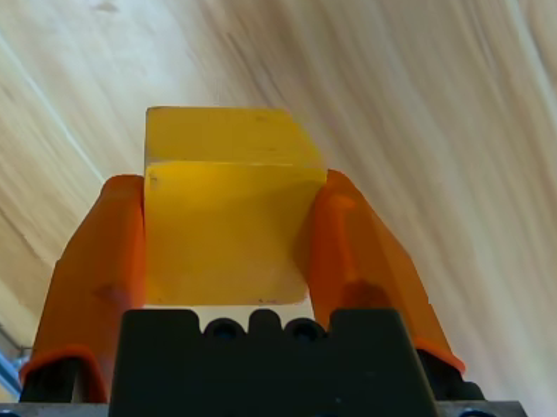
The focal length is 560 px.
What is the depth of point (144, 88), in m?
0.275
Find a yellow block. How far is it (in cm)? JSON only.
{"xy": [235, 174], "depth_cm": 12.4}
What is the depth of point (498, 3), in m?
0.250
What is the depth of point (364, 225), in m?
0.114
